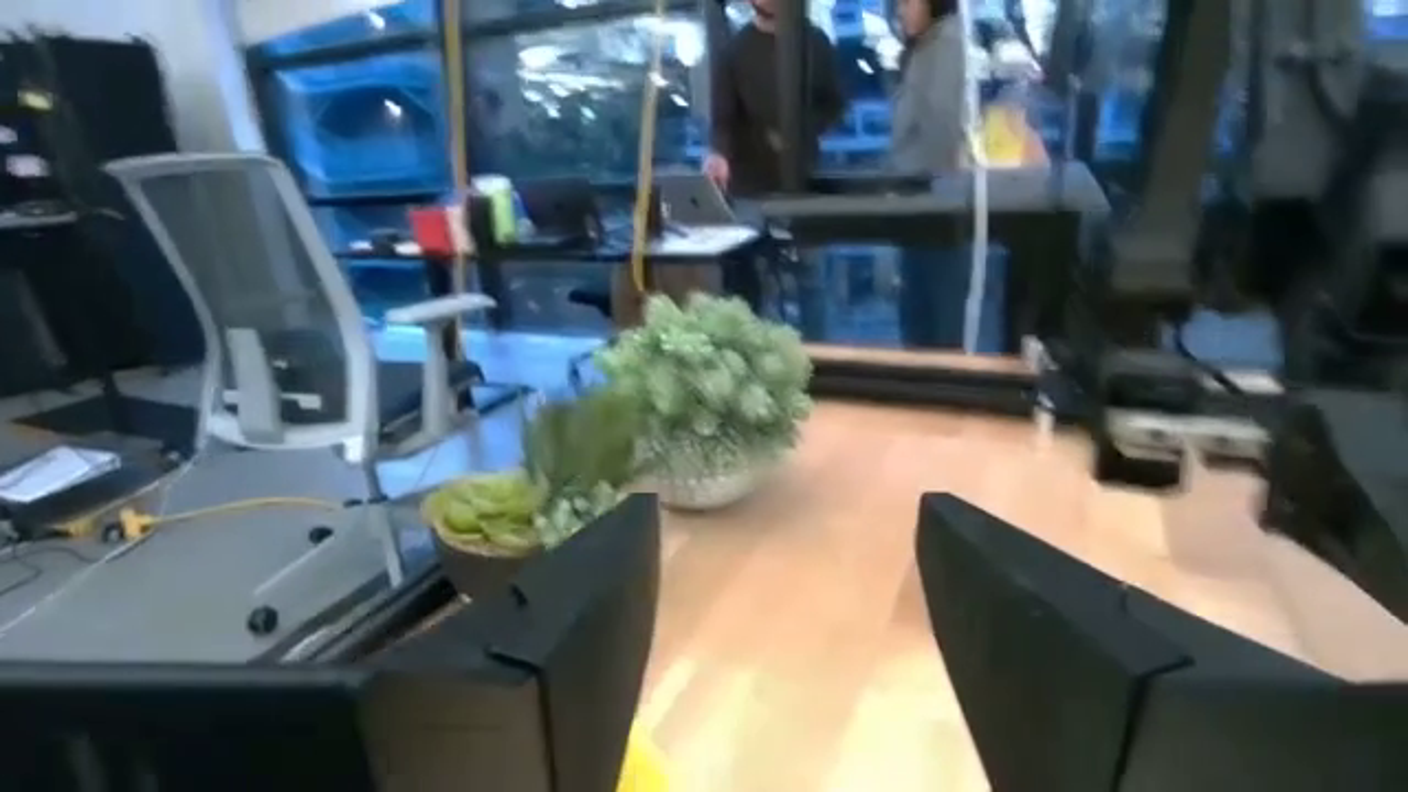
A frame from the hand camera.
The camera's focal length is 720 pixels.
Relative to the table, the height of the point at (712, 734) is 0.0cm.
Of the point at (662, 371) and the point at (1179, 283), the point at (1179, 283) is higher.
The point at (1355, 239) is 20.5cm above the table.
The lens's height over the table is 25.3cm.
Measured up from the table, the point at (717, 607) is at 0.0cm.
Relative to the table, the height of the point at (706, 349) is 12.1cm.
